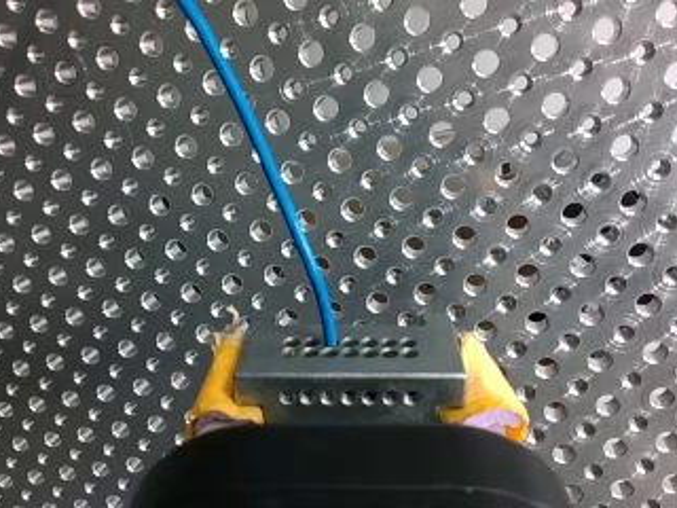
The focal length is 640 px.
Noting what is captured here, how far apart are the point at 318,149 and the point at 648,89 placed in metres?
0.118

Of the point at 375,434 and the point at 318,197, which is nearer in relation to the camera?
the point at 375,434

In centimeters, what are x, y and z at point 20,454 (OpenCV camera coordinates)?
(-16.3, 10.3, 32.6)

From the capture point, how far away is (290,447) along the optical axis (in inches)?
3.22

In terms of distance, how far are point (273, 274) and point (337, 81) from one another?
8.3 centimetres

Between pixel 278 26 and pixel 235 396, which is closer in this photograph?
pixel 235 396

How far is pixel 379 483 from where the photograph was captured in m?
0.076

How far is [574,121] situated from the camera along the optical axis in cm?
22.6

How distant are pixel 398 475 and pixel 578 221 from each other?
0.184 m

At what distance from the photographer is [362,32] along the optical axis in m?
0.232

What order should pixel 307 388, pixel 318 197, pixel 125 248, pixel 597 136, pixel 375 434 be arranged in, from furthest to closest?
pixel 125 248
pixel 318 197
pixel 597 136
pixel 307 388
pixel 375 434

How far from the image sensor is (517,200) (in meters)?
0.238

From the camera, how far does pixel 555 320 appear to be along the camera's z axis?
0.249 metres

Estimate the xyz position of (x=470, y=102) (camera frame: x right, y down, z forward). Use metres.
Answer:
(0.048, -0.055, 0.233)

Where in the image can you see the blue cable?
[284,200]

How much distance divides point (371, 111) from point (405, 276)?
0.217 feet

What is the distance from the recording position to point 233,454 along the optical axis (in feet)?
0.265

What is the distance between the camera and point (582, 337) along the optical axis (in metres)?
0.249
